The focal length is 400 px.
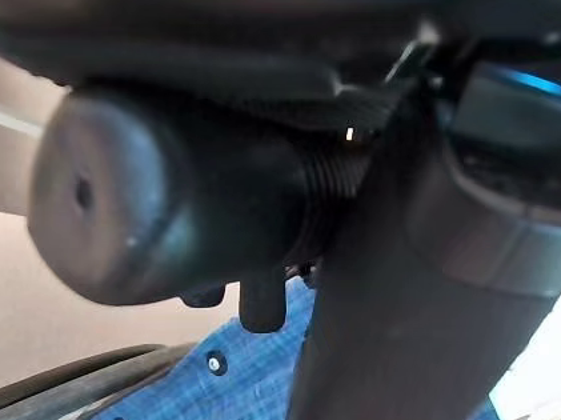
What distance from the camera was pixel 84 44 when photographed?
50 mm

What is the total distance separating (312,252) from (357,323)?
15 millimetres

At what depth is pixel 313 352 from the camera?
0.074 meters

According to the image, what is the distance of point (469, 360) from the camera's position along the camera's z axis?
0.060 metres

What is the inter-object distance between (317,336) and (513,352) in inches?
1.27

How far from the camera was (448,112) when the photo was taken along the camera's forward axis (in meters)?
0.054

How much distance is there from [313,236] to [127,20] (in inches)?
1.60

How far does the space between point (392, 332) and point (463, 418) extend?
0.023m

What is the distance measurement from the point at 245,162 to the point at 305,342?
3.9 cm

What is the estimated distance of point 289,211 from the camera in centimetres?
6.5

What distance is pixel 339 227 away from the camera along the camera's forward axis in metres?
0.070

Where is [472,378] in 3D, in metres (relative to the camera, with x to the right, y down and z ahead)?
(0.031, 0.027, 0.062)

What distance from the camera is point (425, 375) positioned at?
6.3cm

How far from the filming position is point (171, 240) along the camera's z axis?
0.167ft

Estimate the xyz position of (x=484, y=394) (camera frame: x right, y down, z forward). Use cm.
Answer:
(3.4, 3.1, 6.4)

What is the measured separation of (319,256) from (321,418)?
0.106 feet

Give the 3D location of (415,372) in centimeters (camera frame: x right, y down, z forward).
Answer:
(2.2, 2.7, 6.3)

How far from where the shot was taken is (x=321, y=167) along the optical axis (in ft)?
0.230
